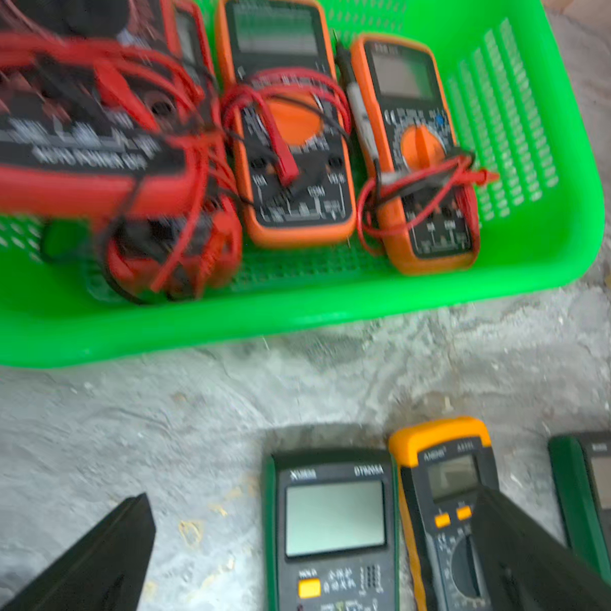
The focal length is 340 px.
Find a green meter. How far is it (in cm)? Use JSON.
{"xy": [329, 491], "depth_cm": 20.7}
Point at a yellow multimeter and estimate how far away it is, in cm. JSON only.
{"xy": [441, 450], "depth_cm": 23.0}
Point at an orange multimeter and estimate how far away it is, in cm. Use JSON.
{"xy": [272, 34], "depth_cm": 22.2}
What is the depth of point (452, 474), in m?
0.229
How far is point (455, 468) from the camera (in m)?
0.230
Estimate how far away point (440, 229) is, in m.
0.250
